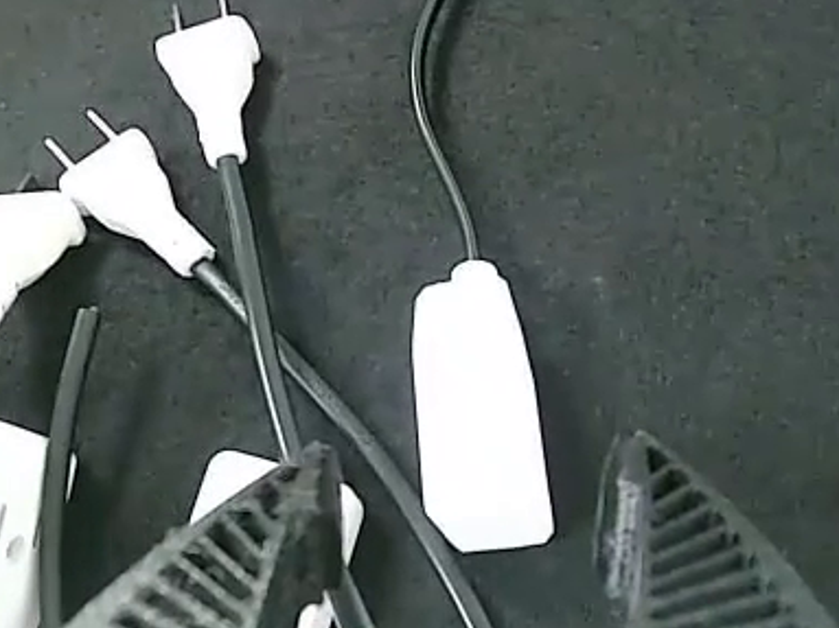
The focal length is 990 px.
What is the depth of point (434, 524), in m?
0.198
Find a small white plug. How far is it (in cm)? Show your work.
Pixel: (211, 57)
Edge pixels: (181, 98), (258, 60)
Size in the image = sqrt((258 - 181)^2 + (98 - 60)^2) = 86 px
Physical size ≈ 2.1 cm
Distance = focal length * physical size / size in the image = 990 * 2.1 / 86 = 24.2 cm
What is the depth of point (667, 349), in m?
0.204
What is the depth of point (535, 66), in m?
0.234
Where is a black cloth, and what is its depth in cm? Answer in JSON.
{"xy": [780, 95], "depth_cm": 21.9}
